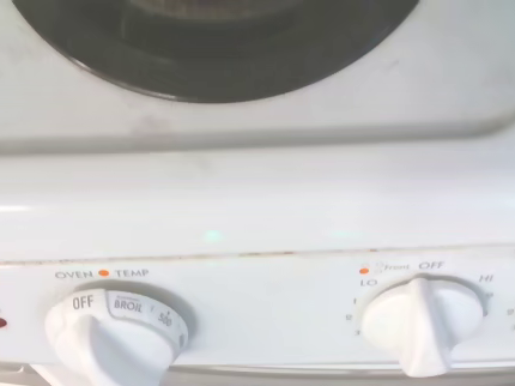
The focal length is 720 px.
width (the oven temp knob at x=115, y=343) (meters) ... 0.054
line length the burner knob at x=422, y=323 to the oven temp knob at x=115, y=343 (meters) ... 0.123
